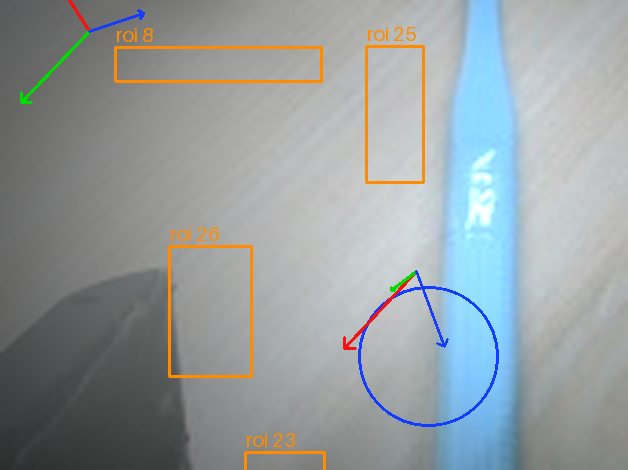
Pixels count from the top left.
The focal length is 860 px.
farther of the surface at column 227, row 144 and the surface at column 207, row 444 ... the surface at column 227, row 144
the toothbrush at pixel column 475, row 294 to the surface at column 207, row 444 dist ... 48 millimeters
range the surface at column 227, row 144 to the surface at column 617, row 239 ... 72 millimeters
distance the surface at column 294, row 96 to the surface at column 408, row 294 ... 45 millimeters
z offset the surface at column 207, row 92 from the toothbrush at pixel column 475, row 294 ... 29 millimeters
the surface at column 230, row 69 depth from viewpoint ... 167 millimeters
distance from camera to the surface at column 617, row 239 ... 144 millimeters
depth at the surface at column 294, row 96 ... 163 millimeters
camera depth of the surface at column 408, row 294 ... 143 millimeters
